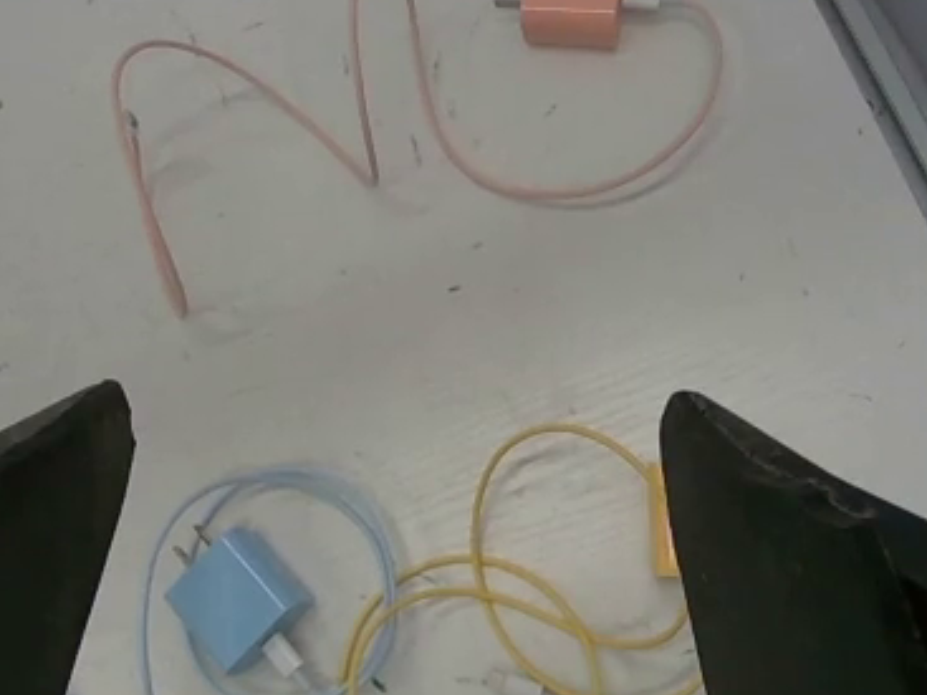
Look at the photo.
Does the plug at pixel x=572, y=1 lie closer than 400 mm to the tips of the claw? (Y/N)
Y
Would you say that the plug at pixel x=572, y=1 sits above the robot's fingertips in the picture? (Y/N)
Y
